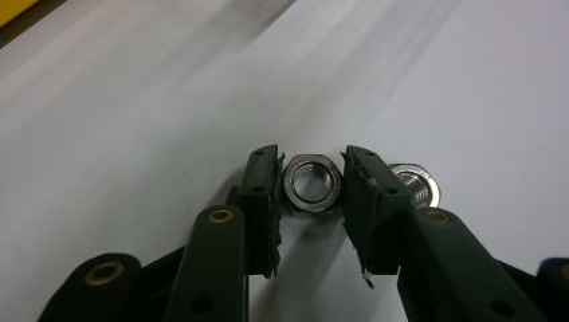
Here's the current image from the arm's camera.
<question>Give me the width of the small steel hex nut @ (309, 164), please. (in inches)</question>
<answer>Probably around 0.7 inches.</answer>
